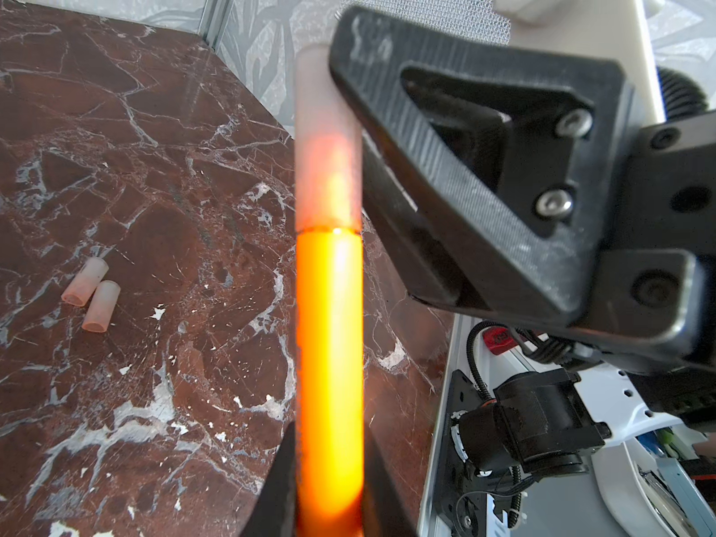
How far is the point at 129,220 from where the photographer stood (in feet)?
0.903

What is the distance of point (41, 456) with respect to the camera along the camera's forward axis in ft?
0.536

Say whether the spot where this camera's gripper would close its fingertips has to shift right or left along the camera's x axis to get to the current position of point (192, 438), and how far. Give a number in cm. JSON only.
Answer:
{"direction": "left", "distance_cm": 11.7}

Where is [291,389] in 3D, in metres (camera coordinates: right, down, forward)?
(-0.067, 0.112, 0.295)

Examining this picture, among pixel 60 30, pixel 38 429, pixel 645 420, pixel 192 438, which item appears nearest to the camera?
pixel 38 429

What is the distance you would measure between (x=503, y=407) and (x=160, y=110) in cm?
54.5

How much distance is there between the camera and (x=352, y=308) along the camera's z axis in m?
0.065

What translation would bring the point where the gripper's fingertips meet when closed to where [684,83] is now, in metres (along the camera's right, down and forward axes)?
(0.120, -0.109, 0.019)

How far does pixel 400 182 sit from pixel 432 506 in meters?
0.368

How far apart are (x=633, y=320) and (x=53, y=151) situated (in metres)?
0.413

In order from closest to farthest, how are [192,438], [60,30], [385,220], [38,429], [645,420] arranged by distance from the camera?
[385,220], [38,429], [192,438], [645,420], [60,30]

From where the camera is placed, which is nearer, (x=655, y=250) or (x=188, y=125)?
(x=655, y=250)

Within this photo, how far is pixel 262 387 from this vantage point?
0.276 meters

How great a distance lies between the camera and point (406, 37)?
0.066m

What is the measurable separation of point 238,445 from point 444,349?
0.363 metres

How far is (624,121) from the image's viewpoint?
0.085 meters

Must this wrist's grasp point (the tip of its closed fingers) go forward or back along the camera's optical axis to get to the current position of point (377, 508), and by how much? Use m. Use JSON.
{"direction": "back", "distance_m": 0.034}

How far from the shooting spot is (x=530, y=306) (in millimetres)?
80

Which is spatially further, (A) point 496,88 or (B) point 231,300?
(B) point 231,300

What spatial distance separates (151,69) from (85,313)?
0.373 metres

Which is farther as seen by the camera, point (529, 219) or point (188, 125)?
point (188, 125)

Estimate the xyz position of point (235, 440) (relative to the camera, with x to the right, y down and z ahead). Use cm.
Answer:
(-10.1, 13.0, 23.7)

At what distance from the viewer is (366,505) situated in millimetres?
62

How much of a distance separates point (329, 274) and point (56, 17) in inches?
22.08

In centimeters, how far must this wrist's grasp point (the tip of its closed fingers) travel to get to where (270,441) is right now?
19.6

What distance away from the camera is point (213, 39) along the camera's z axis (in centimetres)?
60.1

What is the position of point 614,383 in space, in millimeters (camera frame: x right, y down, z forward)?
(241, 102, 310)
